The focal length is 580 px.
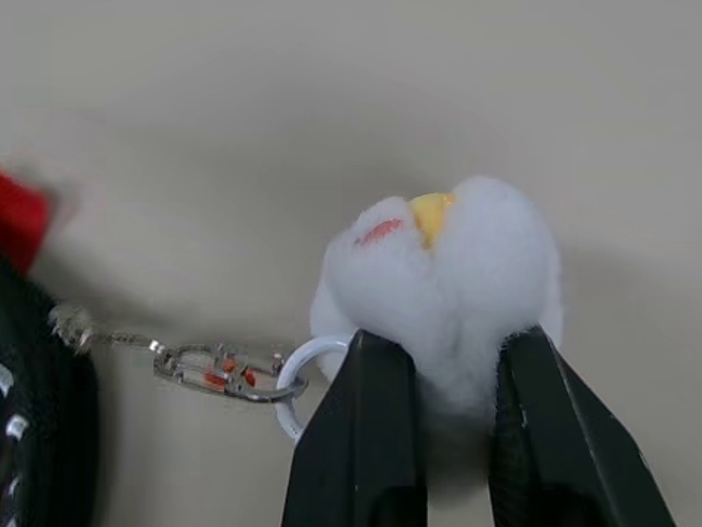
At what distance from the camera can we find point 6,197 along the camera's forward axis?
168mm

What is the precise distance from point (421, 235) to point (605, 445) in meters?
0.036

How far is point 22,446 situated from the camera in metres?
0.129

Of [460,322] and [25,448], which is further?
[25,448]

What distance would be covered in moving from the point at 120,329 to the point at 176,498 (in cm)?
4.7

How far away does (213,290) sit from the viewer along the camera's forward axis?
0.524ft

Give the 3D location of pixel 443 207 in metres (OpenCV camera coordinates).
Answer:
(0.014, -0.008, 0.087)

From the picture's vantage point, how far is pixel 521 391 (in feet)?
0.219

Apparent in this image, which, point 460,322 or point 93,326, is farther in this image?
point 93,326

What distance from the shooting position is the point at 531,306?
0.250 ft

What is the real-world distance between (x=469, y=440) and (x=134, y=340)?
0.102 m

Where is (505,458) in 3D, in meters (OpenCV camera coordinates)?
(0.019, 0.024, 0.070)

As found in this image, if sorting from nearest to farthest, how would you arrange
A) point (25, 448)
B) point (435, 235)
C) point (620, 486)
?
point (620, 486) < point (435, 235) < point (25, 448)

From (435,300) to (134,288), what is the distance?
4.42 inches

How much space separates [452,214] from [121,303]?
0.110 metres

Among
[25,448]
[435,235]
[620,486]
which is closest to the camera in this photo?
[620,486]

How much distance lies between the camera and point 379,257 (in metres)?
0.080

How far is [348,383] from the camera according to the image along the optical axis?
0.231 ft

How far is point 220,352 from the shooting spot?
149 millimetres

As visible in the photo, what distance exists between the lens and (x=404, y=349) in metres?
0.075

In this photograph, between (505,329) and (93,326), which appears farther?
(93,326)

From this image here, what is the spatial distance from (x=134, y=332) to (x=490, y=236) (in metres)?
0.112

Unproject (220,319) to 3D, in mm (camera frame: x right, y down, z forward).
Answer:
(-34, 15, 156)
